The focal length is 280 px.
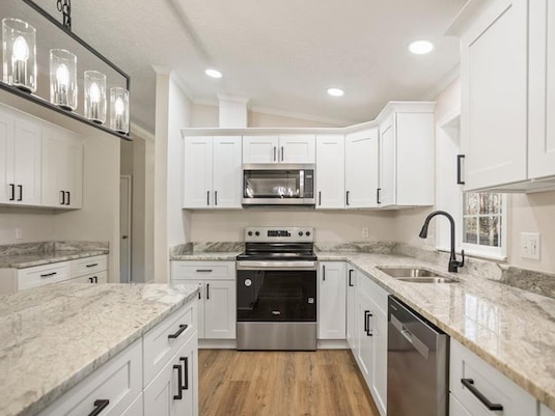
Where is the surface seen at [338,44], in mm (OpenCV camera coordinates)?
(455, -1200, 2020)

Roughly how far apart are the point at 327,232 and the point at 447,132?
5.55ft

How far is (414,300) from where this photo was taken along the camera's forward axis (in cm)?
125

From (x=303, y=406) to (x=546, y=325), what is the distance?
1.64 metres

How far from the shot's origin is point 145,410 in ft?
3.39

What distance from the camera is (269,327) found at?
277cm

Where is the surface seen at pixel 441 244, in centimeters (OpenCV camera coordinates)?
(142, 31, 231)

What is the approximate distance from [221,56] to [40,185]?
2471 mm

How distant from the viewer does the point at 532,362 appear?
0.67 m

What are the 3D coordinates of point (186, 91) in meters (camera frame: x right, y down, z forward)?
(-1.03, -1.32, 3.26)

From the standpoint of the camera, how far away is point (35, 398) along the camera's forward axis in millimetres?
603

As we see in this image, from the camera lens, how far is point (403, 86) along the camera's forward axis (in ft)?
8.21

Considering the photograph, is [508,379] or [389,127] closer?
[508,379]

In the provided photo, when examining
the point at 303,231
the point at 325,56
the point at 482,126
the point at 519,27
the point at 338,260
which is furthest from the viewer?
the point at 303,231

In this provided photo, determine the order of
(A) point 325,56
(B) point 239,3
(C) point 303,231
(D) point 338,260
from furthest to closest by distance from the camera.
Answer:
(C) point 303,231, (D) point 338,260, (A) point 325,56, (B) point 239,3

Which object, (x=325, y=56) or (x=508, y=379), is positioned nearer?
(x=508, y=379)

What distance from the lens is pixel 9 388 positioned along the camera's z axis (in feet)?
2.08

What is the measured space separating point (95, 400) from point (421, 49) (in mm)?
2503

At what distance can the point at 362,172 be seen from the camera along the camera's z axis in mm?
2934

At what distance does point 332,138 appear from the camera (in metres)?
3.08

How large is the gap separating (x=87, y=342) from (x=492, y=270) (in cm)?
197

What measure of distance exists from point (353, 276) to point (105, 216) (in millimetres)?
3198

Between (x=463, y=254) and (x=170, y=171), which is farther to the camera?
(x=170, y=171)
